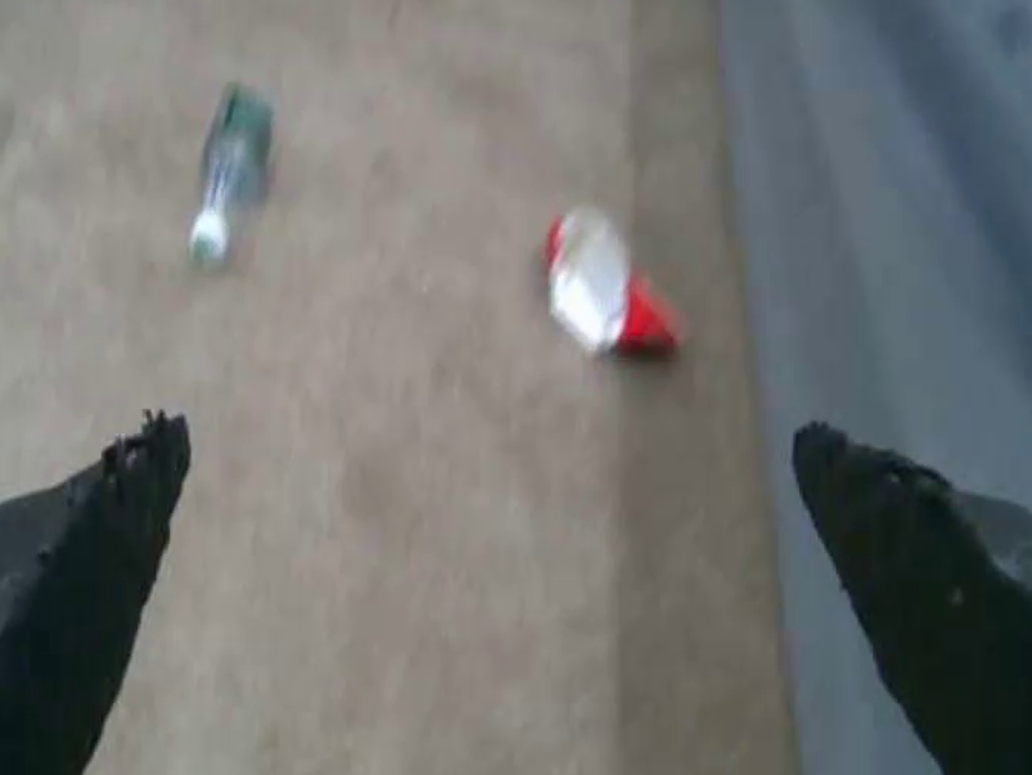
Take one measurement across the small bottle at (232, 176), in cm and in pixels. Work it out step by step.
Actual size: about 6.7 cm
Edges: (202, 172), (266, 181)
Size in the image = sqrt((266 - 202)^2 + (181 - 172)^2) = 65 px
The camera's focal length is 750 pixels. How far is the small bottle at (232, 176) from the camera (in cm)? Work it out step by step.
Distance from the camera = focal length * actual size / size in the image = 750 * 6.7 / 65 = 77.3 cm
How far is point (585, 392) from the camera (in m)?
0.706
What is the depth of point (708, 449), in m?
0.694
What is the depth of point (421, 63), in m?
0.982
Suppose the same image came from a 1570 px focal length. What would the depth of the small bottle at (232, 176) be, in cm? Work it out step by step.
Distance from the camera = focal length * actual size / size in the image = 1570 * 6.7 / 65 = 161.8 cm
